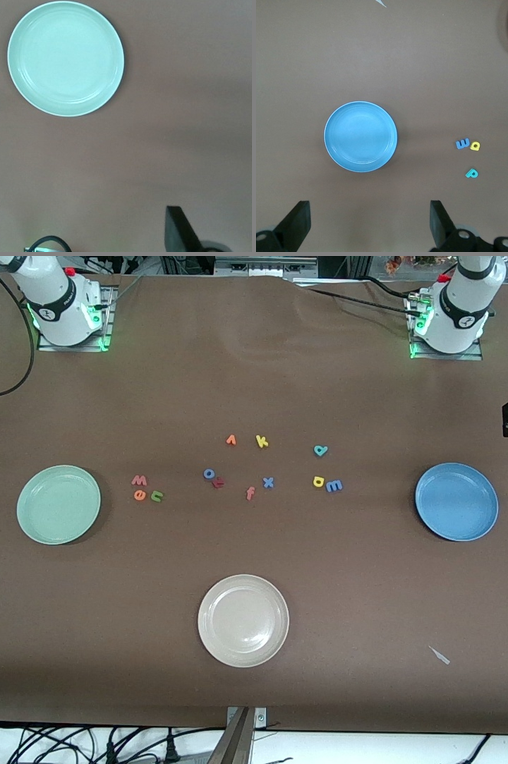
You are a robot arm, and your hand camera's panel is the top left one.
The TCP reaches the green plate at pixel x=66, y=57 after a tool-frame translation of 5cm to the left, 10cm up and 37cm forward.
